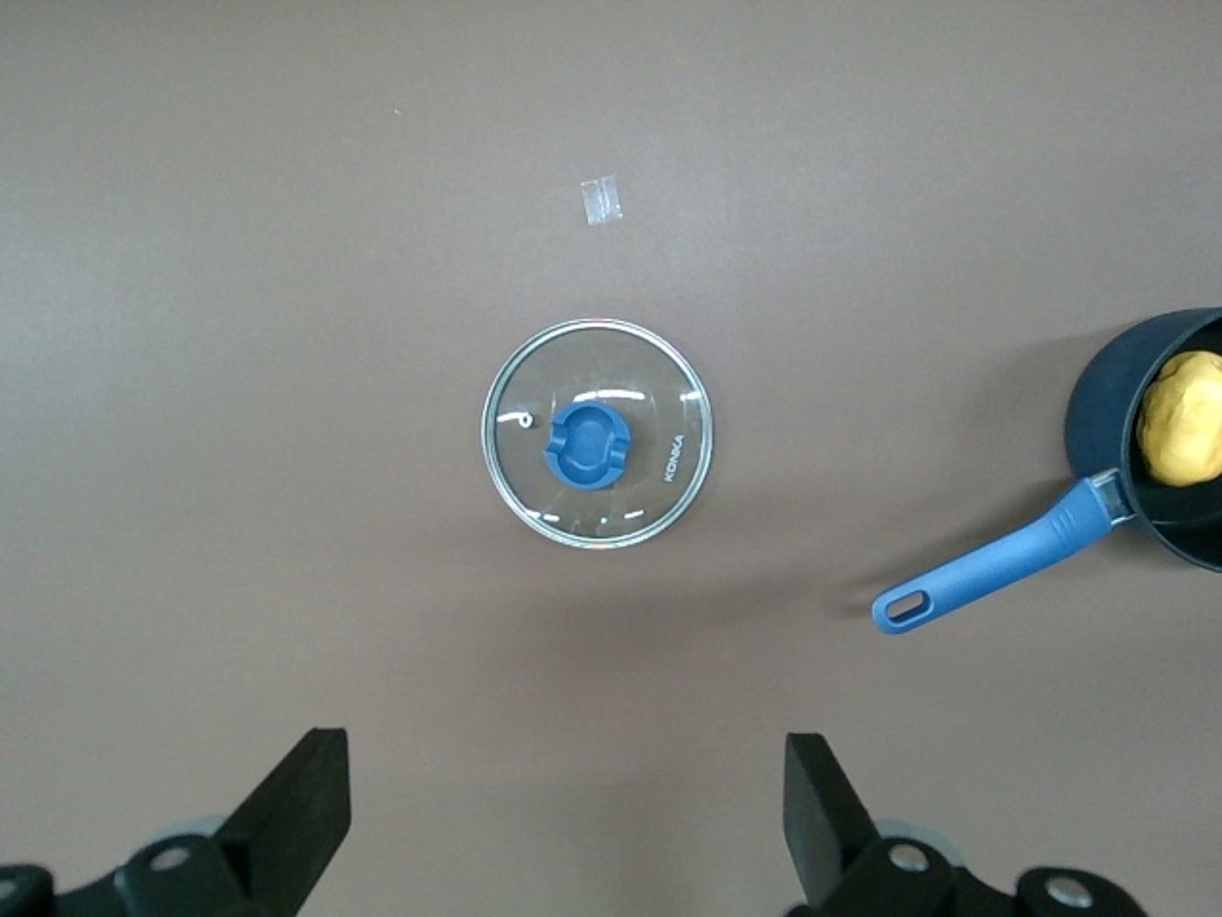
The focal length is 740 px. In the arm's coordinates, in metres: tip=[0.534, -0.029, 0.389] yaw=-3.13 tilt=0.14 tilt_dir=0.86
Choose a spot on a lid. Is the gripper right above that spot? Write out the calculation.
Lid: at (596, 411)
Spot straight below the gripper: (652, 448)
Gap right in the picture ≈ -0.035 m
Gap up in the picture ≈ 0.033 m
Picture right, in the arm's axes = (cos(yaw), sin(yaw)) = (cos(-3.13), sin(-3.13)) = (-1.000, -0.012)
Picture up, in the arm's axes = (-sin(yaw), cos(yaw)) = (0.012, -1.000)
Move = gap right * picture right + gap up * picture up = -0.035 * (-1.000, -0.012) + 0.033 * (0.012, -1.000) = (0.035, -0.033) m
Target = tip + move = (0.534, -0.029) + (0.035, -0.033) = (0.569, -0.062) m
Length of the move = sqrt(0.035^2 + (-0.033)^2) = 0.048 m
Lined up (within 0.02 m)? 0.048 >= 0.02, so no
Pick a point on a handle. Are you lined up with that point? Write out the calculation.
Handle: at (1093, 507)
Spot straight below the gripper: (652, 448)
Gap right in the picture ≈ 0.274 m
Gap up in the picture ≈ -0.024 m
Picture right, in the arm's axes = (cos(yaw), sin(yaw)) = (cos(-3.13), sin(-3.13)) = (-1.000, -0.012)
Picture up, in the arm's axes = (-sin(yaw), cos(yaw)) = (0.012, -1.000)
Move = gap right * picture right + gap up * picture up = 0.274 * (-1.000, -0.012) + (-0.024) * (0.012, -1.000) = (-0.274, 0.021) m
Target = tip + move = (0.534, -0.029) + (-0.274, 0.021) = (0.260, -0.008) m
Length of the move = sqrt((-0.274)^2 + 0.021^2) = 0.275 m
Lined up (within 0.02 m)? 0.275 >= 0.02, so no
